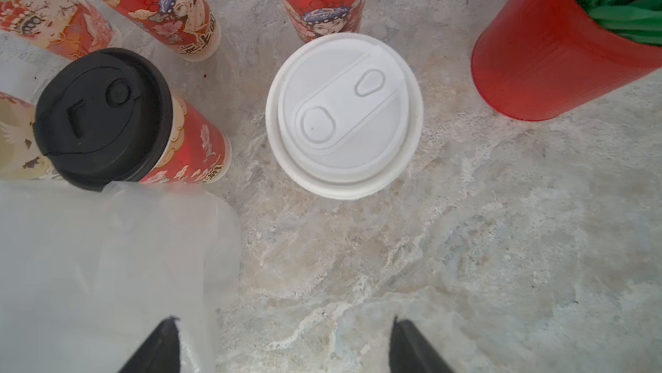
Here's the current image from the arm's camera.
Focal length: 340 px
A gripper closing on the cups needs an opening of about 3.6 in.
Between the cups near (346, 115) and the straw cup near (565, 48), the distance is 6.3 in.
